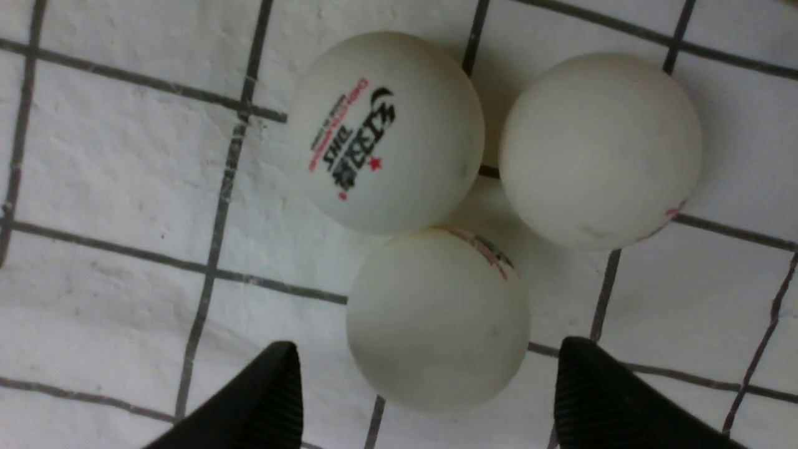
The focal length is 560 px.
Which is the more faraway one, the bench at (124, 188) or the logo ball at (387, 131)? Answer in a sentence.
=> It would be the bench.
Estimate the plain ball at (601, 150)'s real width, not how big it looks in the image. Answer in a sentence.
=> I'd say 4 centimeters.
